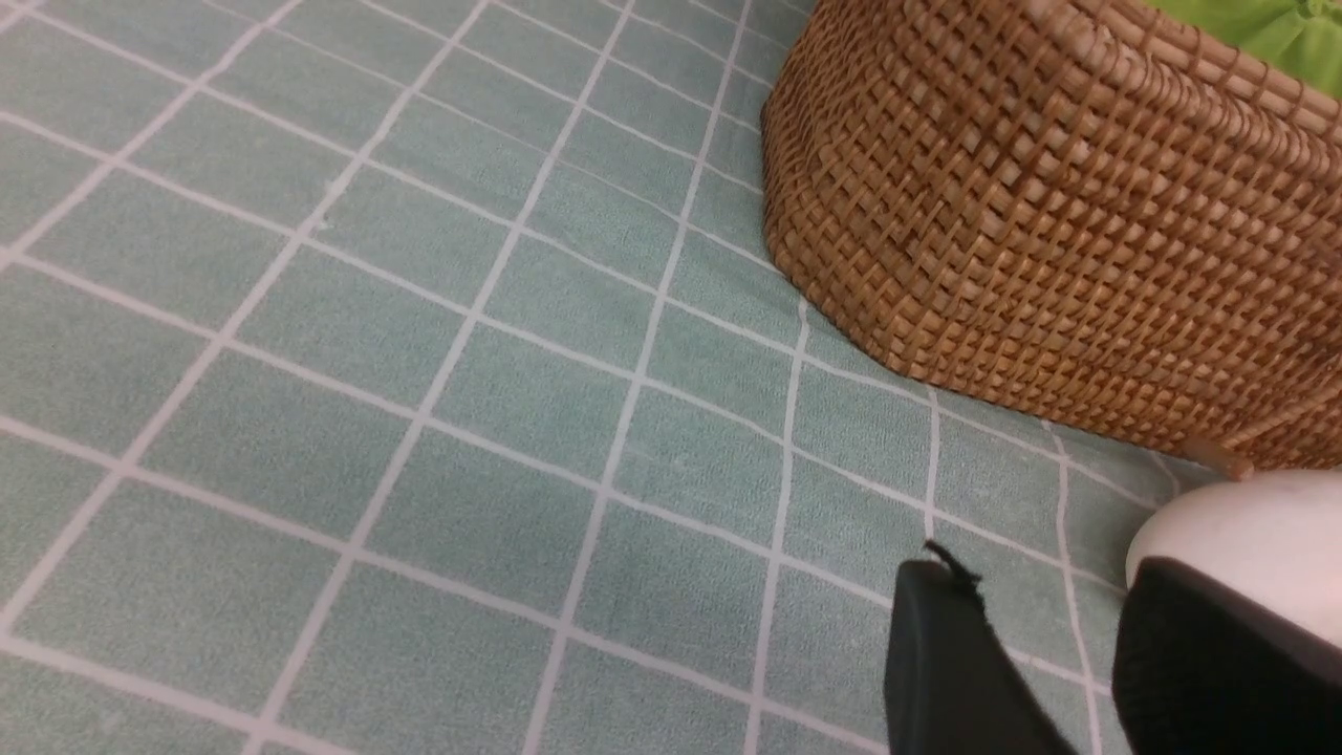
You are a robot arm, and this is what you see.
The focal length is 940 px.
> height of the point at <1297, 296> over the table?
approximately 7.7 centimeters
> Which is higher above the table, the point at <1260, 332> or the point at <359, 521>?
the point at <1260, 332>
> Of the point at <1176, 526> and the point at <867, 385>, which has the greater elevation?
the point at <1176, 526>
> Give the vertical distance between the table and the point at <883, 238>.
approximately 3.6 centimeters
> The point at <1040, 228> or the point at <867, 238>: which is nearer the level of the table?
the point at <867, 238>
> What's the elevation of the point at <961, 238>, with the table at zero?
approximately 5.4 centimeters
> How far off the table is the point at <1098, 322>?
approximately 4.5 centimeters
